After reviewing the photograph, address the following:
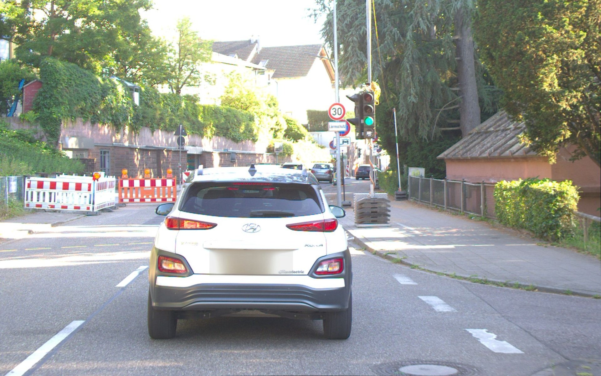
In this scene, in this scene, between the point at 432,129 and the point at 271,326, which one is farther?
the point at 432,129

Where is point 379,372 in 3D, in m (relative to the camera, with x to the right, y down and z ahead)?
(0.63, 1.46, 8.41)

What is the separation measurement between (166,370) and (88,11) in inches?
1947

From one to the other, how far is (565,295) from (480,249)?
496cm

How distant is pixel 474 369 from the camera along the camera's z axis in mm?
8460

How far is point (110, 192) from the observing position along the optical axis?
34830mm

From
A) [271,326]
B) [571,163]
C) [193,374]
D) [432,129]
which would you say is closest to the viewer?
[193,374]

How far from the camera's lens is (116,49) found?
5999 cm

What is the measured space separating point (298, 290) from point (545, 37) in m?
12.4

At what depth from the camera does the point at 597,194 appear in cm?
2523

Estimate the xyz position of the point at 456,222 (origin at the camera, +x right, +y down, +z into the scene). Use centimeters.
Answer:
(385, 92, 2616)

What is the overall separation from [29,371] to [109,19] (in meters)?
48.5

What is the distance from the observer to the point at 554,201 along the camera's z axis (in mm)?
20232

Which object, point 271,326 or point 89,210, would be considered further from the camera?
point 89,210

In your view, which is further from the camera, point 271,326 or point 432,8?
point 432,8

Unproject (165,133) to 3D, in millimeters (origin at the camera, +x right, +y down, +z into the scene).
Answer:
(-8503, -3244, 68312)

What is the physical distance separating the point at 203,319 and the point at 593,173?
60.5 ft

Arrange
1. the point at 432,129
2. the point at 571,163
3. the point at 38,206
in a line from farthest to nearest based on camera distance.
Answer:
the point at 432,129
the point at 38,206
the point at 571,163

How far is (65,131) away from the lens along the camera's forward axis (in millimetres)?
50364

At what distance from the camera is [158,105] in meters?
67.5

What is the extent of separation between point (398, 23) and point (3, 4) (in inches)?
984

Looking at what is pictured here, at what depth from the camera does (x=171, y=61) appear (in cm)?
7354

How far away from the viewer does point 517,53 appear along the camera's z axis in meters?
20.4
